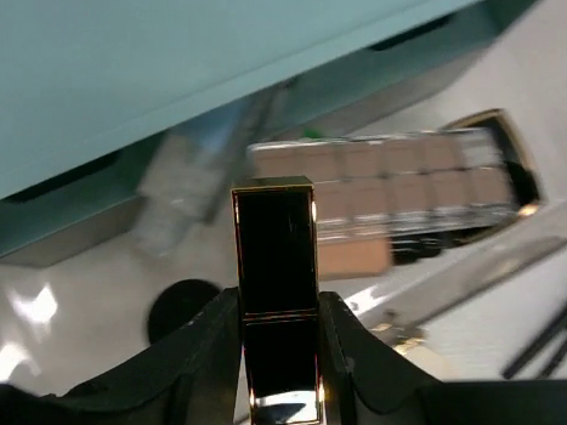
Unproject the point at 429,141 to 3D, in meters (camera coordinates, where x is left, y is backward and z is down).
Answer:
(-0.076, -0.246, -0.037)

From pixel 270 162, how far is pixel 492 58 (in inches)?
10.30

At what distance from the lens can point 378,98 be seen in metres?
0.305

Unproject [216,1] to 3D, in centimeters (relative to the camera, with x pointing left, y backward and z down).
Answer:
(2.7, -20.5, -8.7)

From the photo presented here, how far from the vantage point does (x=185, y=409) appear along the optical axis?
7.1 cm

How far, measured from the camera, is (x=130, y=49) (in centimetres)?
19.8

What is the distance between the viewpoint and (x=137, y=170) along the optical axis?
26.3 cm

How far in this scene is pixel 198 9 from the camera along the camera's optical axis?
0.204 meters

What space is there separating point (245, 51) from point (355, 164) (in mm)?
74

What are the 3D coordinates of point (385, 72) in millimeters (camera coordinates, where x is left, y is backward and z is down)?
(-61, -286, -83)

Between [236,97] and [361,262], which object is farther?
[361,262]

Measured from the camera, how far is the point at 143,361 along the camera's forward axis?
0.288 ft

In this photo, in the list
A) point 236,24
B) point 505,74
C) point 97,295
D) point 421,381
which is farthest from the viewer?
point 505,74

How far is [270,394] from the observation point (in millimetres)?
137

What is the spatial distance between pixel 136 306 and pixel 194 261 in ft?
0.167

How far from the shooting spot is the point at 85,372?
324 mm

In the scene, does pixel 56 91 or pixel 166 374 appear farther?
pixel 56 91

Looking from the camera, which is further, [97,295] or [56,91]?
[97,295]

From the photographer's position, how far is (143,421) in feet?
0.184

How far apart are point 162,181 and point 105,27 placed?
0.067 m

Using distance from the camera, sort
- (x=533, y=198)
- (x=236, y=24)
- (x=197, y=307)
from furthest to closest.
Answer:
(x=533, y=198)
(x=197, y=307)
(x=236, y=24)

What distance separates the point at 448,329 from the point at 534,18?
10.74 inches

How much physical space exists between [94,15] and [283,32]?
7.6 cm
